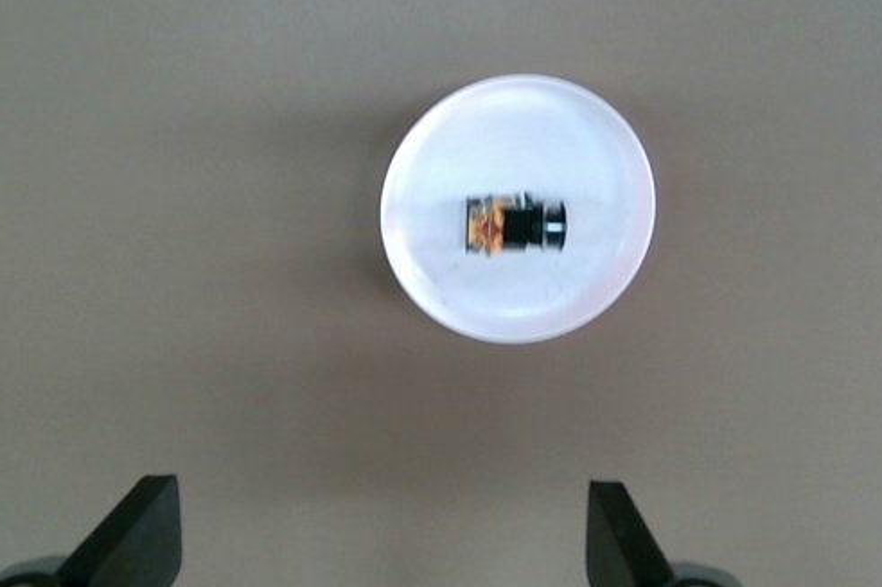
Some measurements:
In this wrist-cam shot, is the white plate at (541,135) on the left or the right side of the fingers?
Right.
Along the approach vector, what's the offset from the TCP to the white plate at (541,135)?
12.6 inches.
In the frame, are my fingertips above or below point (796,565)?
Above.
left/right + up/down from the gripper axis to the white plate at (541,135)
3.4 inches to the right, 3.8 inches up.
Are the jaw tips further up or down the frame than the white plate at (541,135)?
Down.
